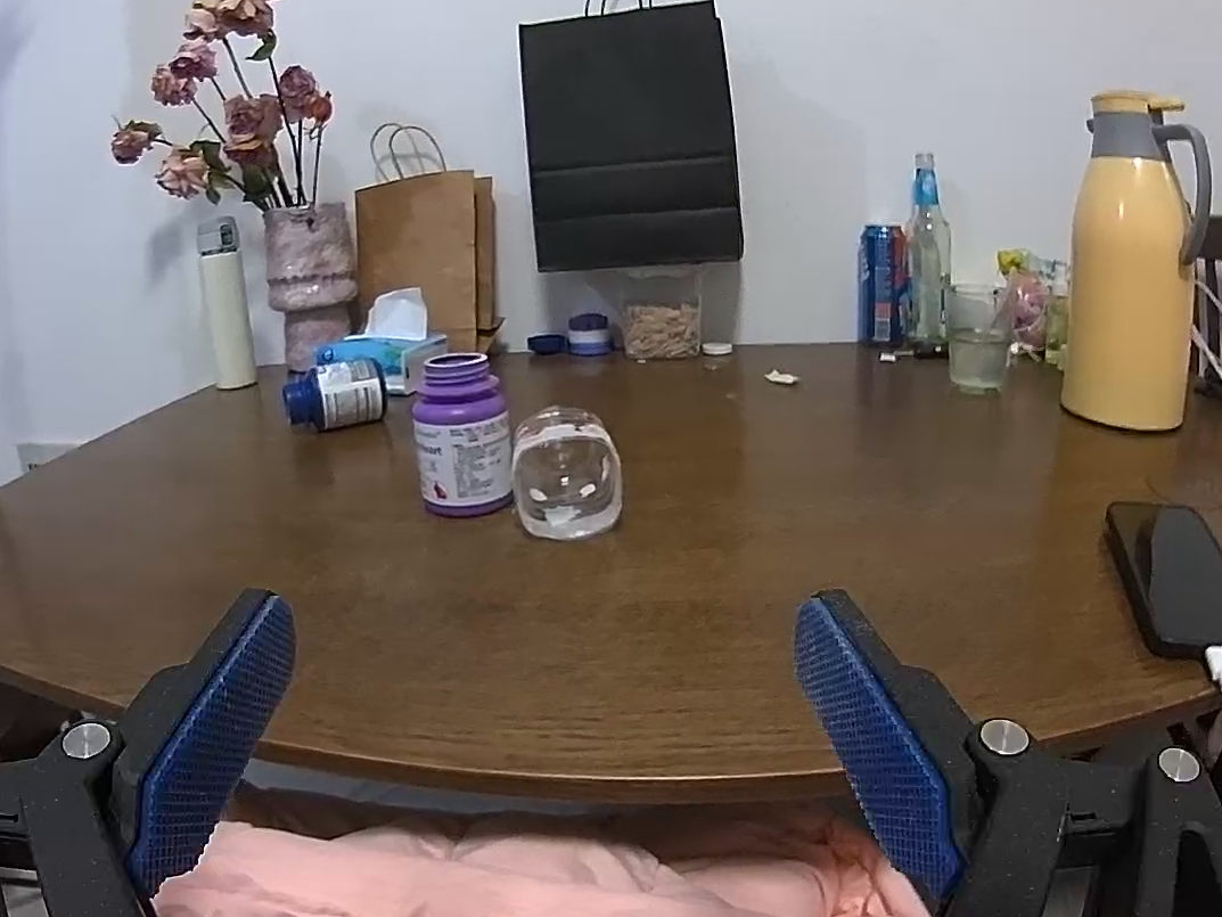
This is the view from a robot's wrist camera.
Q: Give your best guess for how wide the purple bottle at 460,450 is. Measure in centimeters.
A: roughly 6.2 centimeters
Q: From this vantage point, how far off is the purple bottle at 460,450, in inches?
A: roughly 17.3 inches
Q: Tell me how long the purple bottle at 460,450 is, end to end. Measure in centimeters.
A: roughly 10.6 centimeters
